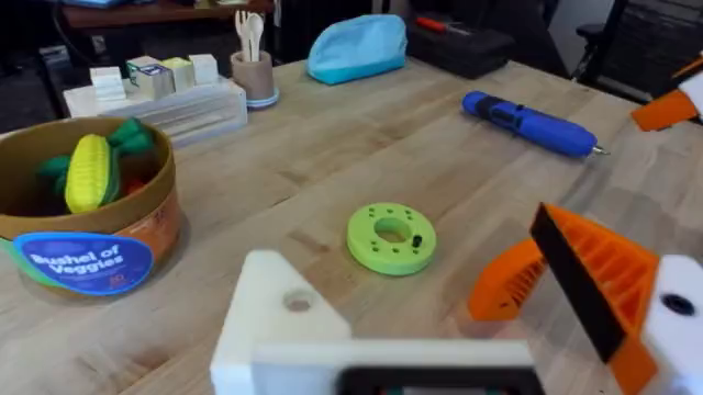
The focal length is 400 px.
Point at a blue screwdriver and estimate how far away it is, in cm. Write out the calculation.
Position in the image: (562, 136)
Opposite edges: (463, 103), (607, 151)
Span in the image = sqrt((607 - 463)^2 + (151 - 103)^2) = 152 px
Real span ≈ 22.6 cm
Depth = focal length * real span / span in the image = 400 * 22.6 / 152 = 59.5 cm
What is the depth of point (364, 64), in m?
0.726
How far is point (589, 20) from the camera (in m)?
2.073
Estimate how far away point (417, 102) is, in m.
0.690
